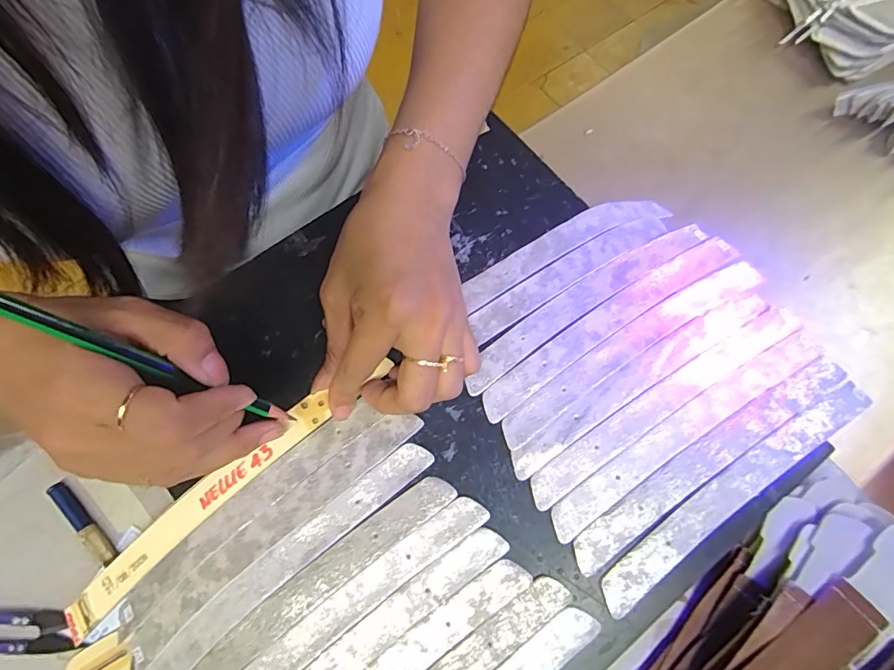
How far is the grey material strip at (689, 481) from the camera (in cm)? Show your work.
Edge pixels: (584, 573), (819, 405)
True span ≈ 15.9 cm
Span in pixels = √((819 − 584)² + (573 − 405)²) = 289 px
Focal length ≈ 460 px
Distance from the camera = focal length × true span / span in pixels = 460 × 15.9 / 289 = 25.3 cm
